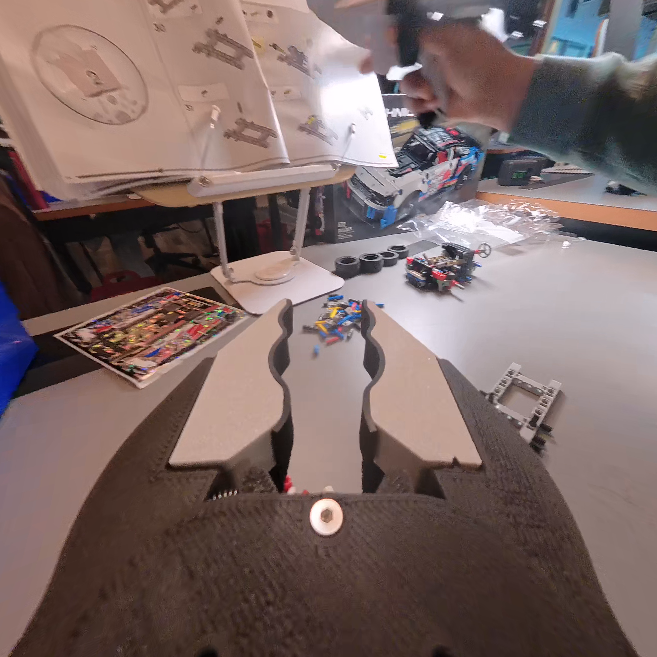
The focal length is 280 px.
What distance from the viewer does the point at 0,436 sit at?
0.239 metres

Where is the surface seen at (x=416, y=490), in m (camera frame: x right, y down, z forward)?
(0.021, 0.039, 0.067)

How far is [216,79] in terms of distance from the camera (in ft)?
1.045

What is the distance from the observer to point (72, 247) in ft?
5.044

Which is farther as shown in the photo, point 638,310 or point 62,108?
point 638,310

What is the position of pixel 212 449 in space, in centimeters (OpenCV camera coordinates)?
(-2.7, 2.9, 6.5)

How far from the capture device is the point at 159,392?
0.899 ft

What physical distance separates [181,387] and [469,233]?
1.992 ft

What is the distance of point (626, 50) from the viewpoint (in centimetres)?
85.0

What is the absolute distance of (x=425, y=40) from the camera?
268 millimetres

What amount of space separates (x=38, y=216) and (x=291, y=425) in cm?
159.3

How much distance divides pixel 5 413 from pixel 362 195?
0.620 meters

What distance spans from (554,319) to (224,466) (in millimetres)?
420

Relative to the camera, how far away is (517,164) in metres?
0.746

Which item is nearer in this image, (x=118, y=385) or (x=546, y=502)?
(x=546, y=502)

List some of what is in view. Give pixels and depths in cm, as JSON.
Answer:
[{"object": "sticker sheet", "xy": [149, 330], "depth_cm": 36.6}, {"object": "half-built chassis", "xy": [440, 268], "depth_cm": 42.7}]

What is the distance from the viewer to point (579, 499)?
17.9 centimetres

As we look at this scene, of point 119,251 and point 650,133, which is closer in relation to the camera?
point 650,133
